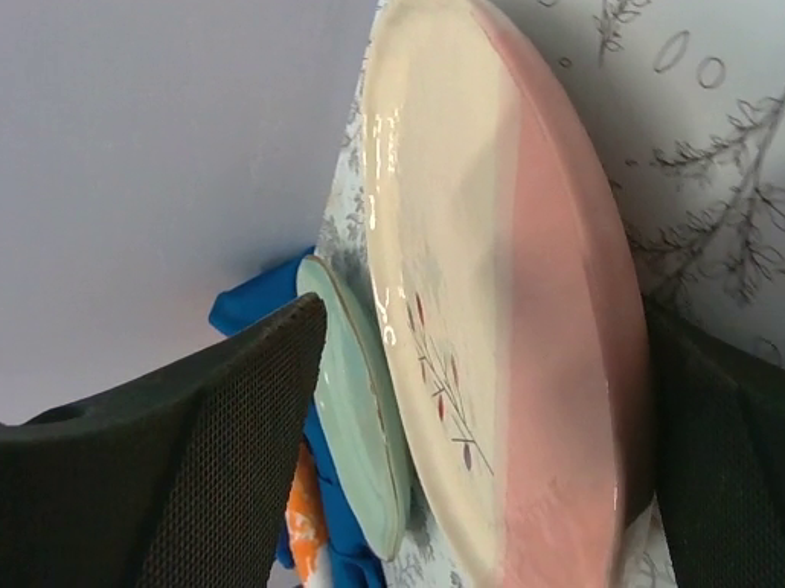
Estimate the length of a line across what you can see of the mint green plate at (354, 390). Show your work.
Physical size ~ 18.4 cm
Edges: (321, 259), (394, 557)
Size in the image = sqrt((394 - 321)**2 + (557 - 259)**2) = 307 px
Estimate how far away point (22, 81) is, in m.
0.262
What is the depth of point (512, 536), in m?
0.207
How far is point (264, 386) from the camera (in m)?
0.108
